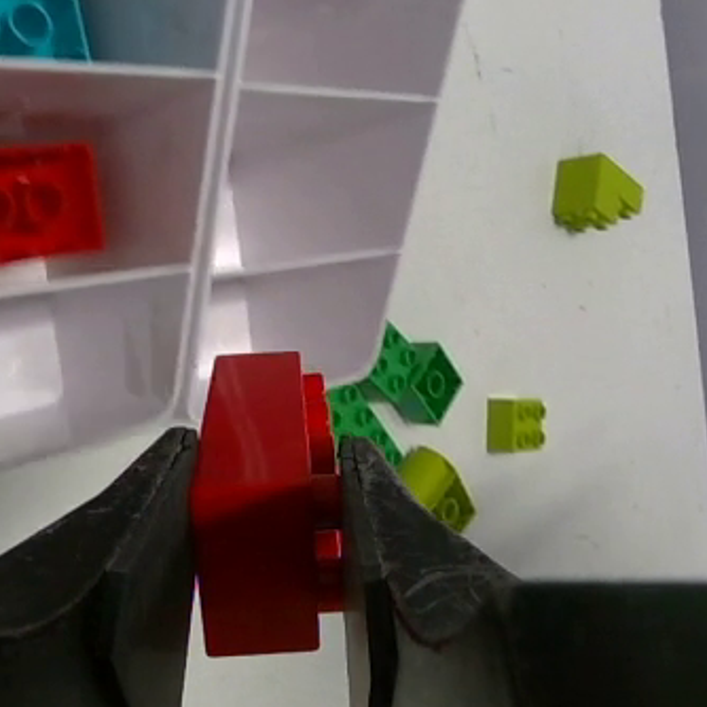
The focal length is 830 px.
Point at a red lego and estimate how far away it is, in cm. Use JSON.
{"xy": [1, 204], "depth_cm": 22.8}
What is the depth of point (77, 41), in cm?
24.3
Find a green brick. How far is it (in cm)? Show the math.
Pixel: (513, 420)
Opposite edges: (487, 425), (540, 425)
Span in pixels = 540 - 487 = 53 px
True span ≈ 3.4 cm
Distance from the camera = focal length · true span / span in pixels = 830 · 3.4 / 53 = 53.2 cm
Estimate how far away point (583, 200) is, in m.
0.54
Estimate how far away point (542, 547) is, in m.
0.55
